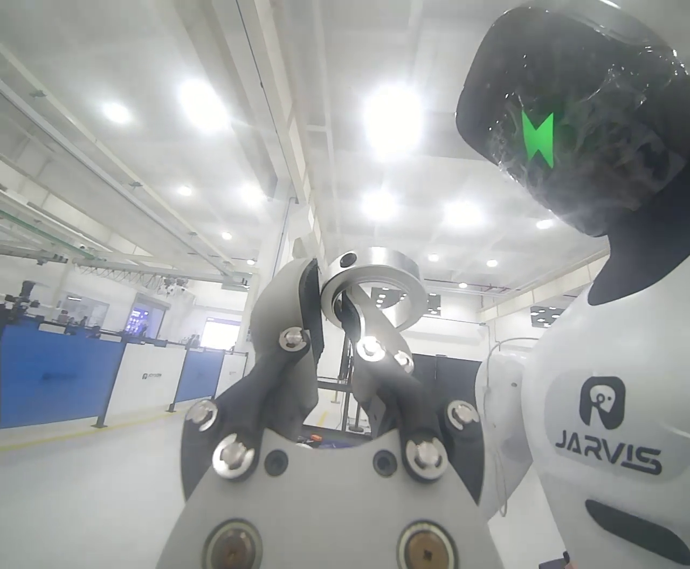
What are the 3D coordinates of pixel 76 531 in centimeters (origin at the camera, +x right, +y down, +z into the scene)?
(-157.4, 152.4, 134.5)

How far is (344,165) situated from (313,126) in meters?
0.994

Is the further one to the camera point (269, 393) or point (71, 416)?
point (71, 416)

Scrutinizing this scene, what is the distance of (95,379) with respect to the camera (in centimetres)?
297.4

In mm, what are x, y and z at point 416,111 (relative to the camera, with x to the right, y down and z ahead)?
(1495, -3093, 4524)

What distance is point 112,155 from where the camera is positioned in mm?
4145

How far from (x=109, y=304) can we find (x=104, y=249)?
1.357 meters

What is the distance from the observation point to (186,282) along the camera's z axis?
272.77 inches

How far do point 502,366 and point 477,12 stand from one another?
520.0cm

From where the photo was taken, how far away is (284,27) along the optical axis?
144.01 inches

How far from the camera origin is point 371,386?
8.7cm

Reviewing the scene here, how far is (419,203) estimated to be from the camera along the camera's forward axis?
598.8cm

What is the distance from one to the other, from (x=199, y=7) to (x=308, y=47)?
1.594 m

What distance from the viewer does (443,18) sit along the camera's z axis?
11.163 ft

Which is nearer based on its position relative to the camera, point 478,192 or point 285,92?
point 285,92

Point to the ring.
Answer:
(377, 260)

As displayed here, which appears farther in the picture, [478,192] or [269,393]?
[478,192]

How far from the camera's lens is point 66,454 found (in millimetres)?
2219
